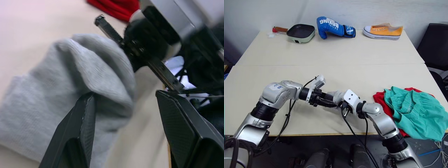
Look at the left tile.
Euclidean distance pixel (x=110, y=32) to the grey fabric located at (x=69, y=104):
0.100 m
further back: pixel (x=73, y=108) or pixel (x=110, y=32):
Pixel (x=110, y=32)
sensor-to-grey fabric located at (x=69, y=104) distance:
0.089 m
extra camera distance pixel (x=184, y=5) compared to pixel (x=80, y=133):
0.031 m
